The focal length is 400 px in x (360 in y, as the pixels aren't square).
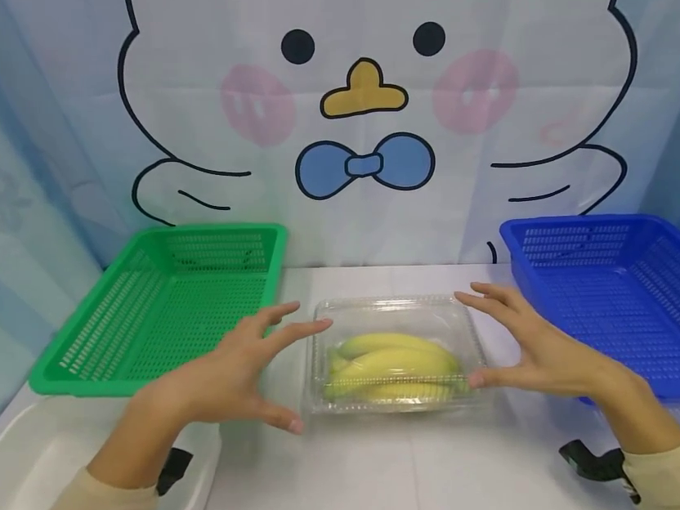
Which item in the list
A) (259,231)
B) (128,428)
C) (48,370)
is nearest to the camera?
(128,428)

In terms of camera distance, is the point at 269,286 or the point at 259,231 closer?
the point at 269,286

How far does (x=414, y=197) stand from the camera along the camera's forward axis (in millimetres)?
660

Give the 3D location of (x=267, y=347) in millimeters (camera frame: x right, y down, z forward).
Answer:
(-73, 103, 395)

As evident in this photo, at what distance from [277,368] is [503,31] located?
57.8 cm

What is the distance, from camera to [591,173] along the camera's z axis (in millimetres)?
622

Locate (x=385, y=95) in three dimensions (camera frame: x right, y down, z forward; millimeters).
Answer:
(65, -250, 571)

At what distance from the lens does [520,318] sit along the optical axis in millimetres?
420

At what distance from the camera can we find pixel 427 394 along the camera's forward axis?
19.48 inches

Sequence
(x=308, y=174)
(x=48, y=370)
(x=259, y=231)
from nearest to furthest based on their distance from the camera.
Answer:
(x=48, y=370) < (x=308, y=174) < (x=259, y=231)

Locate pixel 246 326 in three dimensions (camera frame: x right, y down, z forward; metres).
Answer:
(-0.101, 0.085, 0.427)

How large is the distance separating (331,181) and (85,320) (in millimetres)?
412

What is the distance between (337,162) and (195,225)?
27.2 cm

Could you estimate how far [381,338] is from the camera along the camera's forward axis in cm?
54.0

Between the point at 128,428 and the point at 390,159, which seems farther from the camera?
the point at 390,159

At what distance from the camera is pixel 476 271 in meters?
0.72

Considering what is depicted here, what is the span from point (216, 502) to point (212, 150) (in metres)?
0.52

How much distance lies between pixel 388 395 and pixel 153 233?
48.3 cm

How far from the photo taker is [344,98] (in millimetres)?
559

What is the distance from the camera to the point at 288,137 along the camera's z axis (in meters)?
0.57

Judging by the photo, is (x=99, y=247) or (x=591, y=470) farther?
(x=99, y=247)

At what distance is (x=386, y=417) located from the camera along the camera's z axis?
496 mm

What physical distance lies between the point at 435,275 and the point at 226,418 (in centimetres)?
47.4
